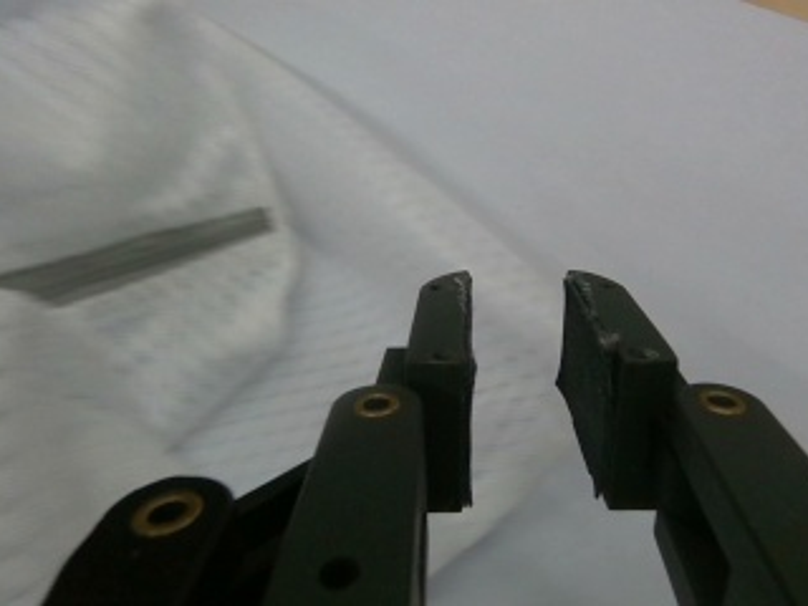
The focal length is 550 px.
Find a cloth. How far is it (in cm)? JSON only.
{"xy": [142, 342], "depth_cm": 18.8}
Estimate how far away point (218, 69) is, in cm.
26.4
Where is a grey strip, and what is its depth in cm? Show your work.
Pixel: (130, 261)
Edges: (20, 292), (271, 223)
Apparent size = √((271 − 20)² + (292 − 223)²) = 260 px
Real size ≈ 9.5 cm
Distance from the camera = focal length × real size / apparent size = 550 × 9.5 / 260 = 20.1 cm
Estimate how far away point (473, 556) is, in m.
0.146
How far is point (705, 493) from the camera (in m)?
0.061
